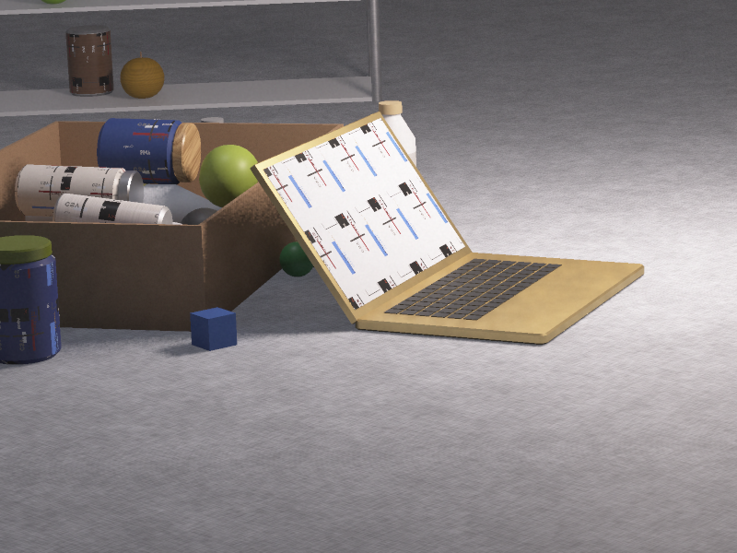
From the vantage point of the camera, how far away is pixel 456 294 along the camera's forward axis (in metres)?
2.998

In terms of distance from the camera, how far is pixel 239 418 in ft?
8.533

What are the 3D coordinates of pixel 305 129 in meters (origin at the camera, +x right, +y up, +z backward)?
(-0.083, 0.192, -3.472)

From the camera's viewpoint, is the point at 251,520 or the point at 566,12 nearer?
the point at 251,520

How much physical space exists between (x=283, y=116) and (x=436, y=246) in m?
1.112

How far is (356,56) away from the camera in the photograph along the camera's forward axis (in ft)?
15.635

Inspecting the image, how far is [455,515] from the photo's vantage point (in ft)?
7.529

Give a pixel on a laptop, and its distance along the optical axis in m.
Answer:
(417, 248), 3.101 m

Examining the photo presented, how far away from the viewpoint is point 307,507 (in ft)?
7.648

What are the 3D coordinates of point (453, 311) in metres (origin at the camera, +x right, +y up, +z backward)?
(0.094, -0.038, -2.926)

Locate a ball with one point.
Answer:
(295,260)

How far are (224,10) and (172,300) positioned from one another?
8.351 ft

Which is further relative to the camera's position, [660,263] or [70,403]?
[660,263]

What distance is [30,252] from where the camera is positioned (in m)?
2.800

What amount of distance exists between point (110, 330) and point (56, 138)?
66.3cm

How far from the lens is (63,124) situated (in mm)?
3556

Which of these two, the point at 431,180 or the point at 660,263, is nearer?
the point at 660,263

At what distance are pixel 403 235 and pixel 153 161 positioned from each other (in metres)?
0.387

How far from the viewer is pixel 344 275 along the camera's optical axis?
115.68 inches
